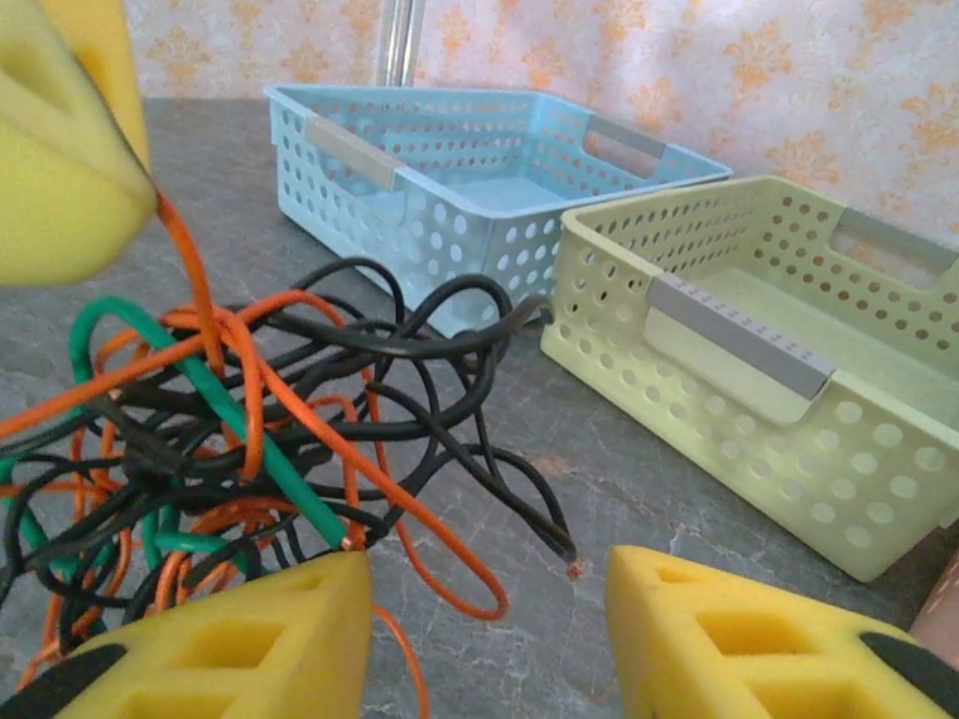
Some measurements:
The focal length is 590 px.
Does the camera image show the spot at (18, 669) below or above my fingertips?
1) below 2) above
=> 1)
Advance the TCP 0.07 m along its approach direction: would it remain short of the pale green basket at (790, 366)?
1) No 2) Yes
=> 2)
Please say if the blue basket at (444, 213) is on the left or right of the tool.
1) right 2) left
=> 2)
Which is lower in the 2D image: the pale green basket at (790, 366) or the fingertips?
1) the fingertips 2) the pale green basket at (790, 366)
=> 1)
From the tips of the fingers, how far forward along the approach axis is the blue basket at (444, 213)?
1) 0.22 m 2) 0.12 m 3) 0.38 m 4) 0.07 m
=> 1)
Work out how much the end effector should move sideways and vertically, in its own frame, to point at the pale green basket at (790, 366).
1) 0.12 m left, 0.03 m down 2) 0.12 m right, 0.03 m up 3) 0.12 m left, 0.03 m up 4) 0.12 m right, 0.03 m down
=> 4)
